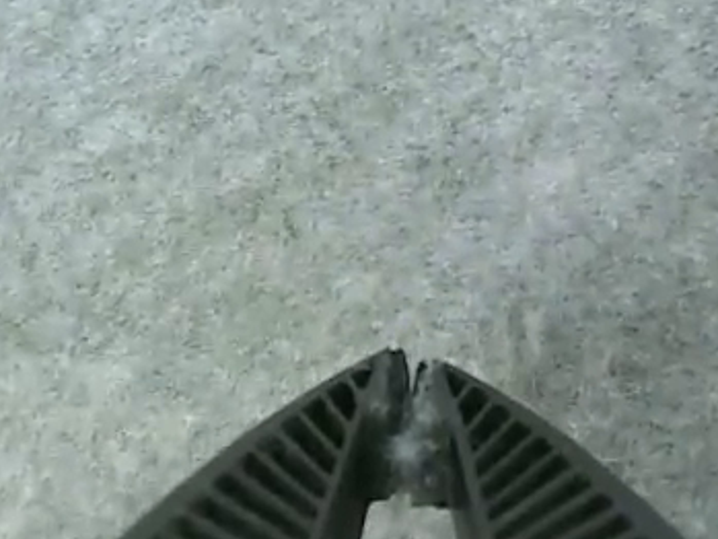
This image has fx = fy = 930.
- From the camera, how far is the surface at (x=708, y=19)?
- around 0.22 m
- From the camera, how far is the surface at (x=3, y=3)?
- around 0.29 m
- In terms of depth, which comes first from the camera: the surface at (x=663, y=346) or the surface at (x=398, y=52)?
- the surface at (x=663, y=346)
